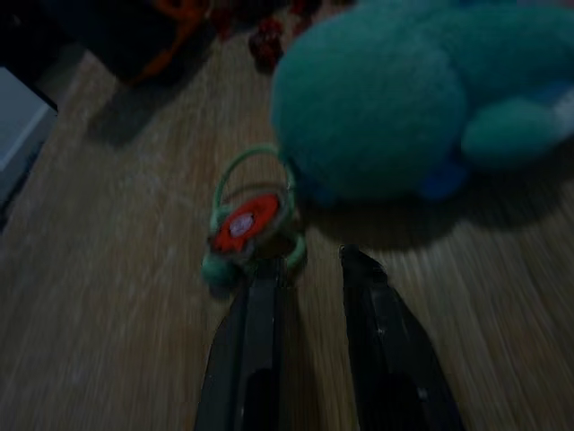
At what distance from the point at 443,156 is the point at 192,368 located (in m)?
0.103

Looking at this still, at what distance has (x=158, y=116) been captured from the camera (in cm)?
21.2

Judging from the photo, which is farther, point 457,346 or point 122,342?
point 122,342

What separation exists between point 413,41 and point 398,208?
1.98 inches

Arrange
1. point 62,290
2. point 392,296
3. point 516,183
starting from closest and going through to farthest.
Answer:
point 392,296 < point 516,183 < point 62,290

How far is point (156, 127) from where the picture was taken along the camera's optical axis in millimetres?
206

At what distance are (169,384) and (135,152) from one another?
13.1cm

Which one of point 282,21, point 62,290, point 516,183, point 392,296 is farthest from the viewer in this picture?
point 282,21

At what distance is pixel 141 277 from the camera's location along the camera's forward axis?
15.0 cm

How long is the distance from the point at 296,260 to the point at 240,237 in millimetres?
21

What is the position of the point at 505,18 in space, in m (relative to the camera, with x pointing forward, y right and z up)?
(0.100, 0.060, 0.055)

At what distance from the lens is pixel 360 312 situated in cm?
8.3

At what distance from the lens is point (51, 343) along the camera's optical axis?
0.149 metres

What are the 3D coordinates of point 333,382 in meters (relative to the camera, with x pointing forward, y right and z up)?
(0.099, 0.012, -0.046)

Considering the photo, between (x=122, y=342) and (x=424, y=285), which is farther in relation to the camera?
(x=122, y=342)

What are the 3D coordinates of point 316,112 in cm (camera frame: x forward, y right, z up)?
(10.9, 0.8, 3.1)

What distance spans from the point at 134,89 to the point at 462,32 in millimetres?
211

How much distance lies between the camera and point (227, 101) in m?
0.192

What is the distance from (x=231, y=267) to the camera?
0.130 m

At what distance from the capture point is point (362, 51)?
4.09 inches

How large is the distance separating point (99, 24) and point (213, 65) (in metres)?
0.063

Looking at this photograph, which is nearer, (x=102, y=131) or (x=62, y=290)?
(x=62, y=290)

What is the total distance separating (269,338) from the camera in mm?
74
